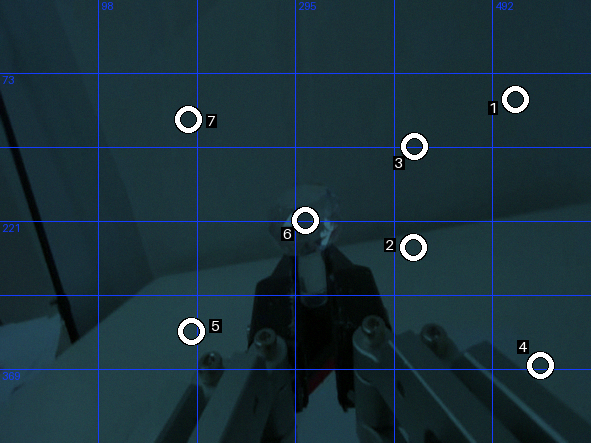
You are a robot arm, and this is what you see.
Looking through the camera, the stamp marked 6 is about 114 mm away.
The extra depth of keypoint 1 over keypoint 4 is 151 mm.
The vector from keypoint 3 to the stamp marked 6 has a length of 422 mm.
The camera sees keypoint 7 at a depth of 623 mm.
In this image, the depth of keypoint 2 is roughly 484 mm.
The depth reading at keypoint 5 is 500 mm.
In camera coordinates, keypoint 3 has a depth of 481 mm.
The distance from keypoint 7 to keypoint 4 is 627 mm.
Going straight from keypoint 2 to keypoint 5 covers 381 mm.
